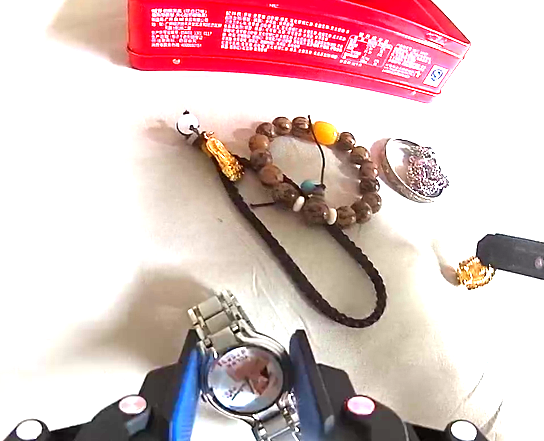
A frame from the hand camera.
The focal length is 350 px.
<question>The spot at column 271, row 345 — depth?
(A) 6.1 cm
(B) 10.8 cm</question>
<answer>(B) 10.8 cm</answer>
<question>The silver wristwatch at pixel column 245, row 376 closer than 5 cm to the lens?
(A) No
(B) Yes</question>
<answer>(A) No</answer>
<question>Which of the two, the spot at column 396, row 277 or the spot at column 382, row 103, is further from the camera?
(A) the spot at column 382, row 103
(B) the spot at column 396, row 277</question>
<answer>(A) the spot at column 382, row 103</answer>
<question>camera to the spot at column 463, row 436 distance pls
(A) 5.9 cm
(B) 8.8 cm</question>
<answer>(A) 5.9 cm</answer>
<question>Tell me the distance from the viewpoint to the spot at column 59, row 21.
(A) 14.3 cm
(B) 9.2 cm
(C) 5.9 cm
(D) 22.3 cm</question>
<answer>(D) 22.3 cm</answer>
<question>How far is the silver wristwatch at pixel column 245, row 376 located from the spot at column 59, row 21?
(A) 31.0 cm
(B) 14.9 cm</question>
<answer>(A) 31.0 cm</answer>
